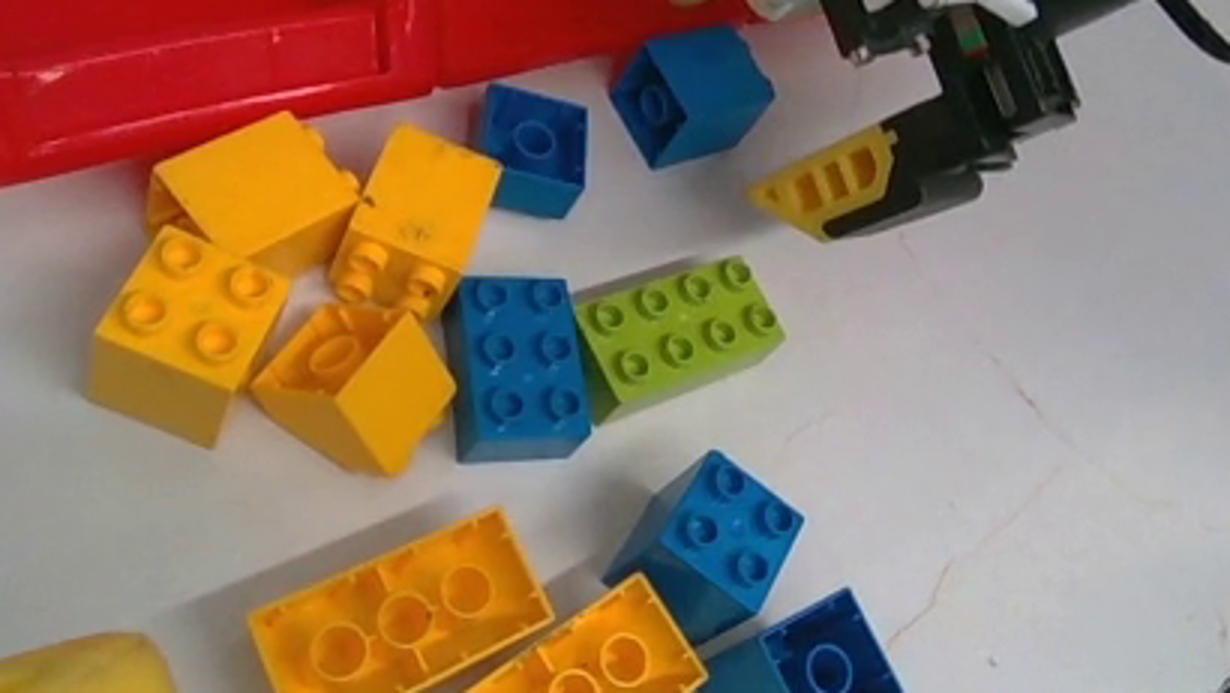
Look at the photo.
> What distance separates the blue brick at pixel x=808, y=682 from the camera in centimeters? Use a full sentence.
In this image, the depth of the blue brick at pixel x=808, y=682 is roughly 28.8 cm.
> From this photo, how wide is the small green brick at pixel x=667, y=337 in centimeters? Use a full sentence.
The width across the small green brick at pixel x=667, y=337 works out to 3.2 cm.
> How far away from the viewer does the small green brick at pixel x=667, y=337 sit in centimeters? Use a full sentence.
Looking through the camera, the small green brick at pixel x=667, y=337 is about 33.9 cm away.
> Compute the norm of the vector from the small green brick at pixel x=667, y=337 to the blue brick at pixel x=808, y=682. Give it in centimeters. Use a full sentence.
The distance separating the small green brick at pixel x=667, y=337 and the blue brick at pixel x=808, y=682 is roughly 10.3 cm.
